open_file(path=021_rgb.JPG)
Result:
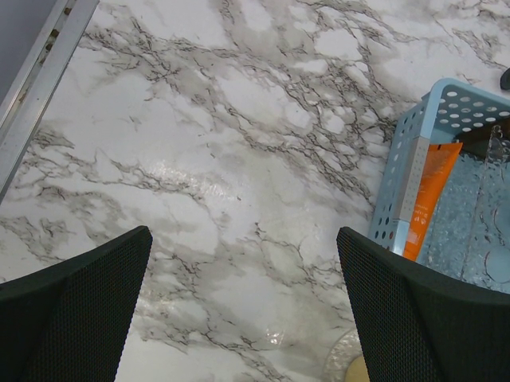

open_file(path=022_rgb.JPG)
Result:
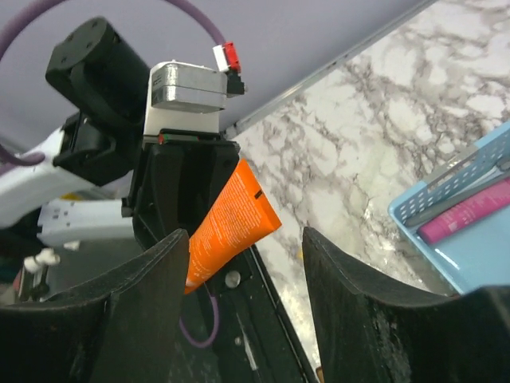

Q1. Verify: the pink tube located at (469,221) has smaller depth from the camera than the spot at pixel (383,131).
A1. Yes.

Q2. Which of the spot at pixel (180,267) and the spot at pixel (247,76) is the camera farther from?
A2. spot at pixel (247,76)

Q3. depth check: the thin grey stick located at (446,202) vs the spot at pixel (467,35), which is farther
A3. spot at pixel (467,35)

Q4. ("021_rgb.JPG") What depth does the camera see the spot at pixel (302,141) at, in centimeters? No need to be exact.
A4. 35

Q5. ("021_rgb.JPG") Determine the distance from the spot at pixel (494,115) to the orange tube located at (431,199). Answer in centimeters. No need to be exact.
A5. 11

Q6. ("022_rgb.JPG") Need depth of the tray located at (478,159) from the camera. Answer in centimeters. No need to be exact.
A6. 42

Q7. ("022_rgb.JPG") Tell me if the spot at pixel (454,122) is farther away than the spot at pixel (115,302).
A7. Yes.

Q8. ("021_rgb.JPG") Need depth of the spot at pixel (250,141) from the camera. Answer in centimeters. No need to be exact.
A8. 34

